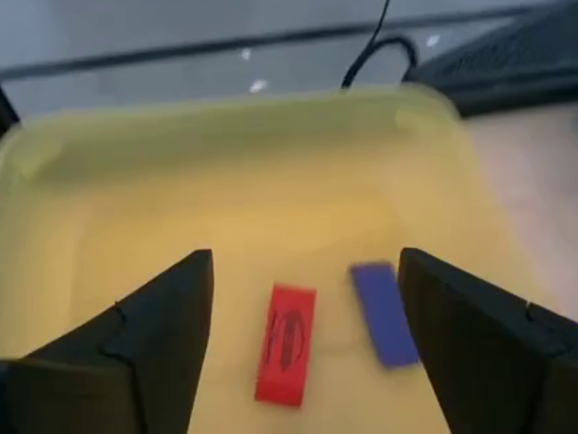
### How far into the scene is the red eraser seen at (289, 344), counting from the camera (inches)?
About 7.5 inches from the camera.

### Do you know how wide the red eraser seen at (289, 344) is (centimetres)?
I'd estimate 2.0 centimetres.

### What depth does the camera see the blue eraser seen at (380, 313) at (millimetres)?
The depth is 202 millimetres.

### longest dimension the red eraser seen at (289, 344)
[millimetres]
Approximately 50 millimetres.

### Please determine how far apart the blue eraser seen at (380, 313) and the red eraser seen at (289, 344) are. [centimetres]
Somewhere around 4.6 centimetres.

